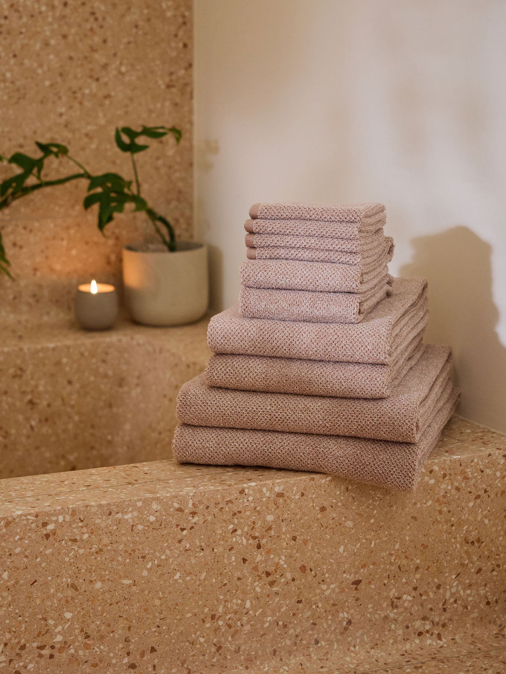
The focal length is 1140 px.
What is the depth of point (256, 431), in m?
1.513
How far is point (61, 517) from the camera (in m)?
1.393
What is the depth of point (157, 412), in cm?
203.6
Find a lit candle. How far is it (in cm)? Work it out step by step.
Pixel: (95, 306)
Opposite edges: (93, 279), (97, 329)
Span in the image = √((97 − 93)² + (329 − 279)²) = 50 px
Real span ≈ 9.4 cm
Depth = focal length × real span ÷ span in the image = 1140 × 9.4 ÷ 50 = 214.3 cm
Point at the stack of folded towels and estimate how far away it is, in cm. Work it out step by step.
Pixel: (320, 355)
Opposite edges: (310, 470), (332, 205)
Span in the image = √((332 − 310)² + (470 − 205)²) = 266 px
Real span ≈ 35.0 cm
Depth = focal length × real span ÷ span in the image = 1140 × 35.0 ÷ 266 = 150.0 cm
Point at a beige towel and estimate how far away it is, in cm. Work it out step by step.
Pixel: (316, 451)
Opposite edges: (173, 449), (429, 451)
Span in the image = √((429 − 173)² + (451 − 449)²) = 256 px
Real span ≈ 33.6 cm
Depth = focal length × real span ÷ span in the image = 1140 × 33.6 ÷ 256 = 149.6 cm
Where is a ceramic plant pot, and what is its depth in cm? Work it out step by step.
Pixel: (166, 283)
Opposite edges: (123, 281), (208, 285)
Span in the image = √((208 − 123)² + (285 − 281)²) = 85 px
Real span ≈ 16.0 cm
Depth = focal length × real span ÷ span in the image = 1140 × 16.0 ÷ 85 = 214.6 cm
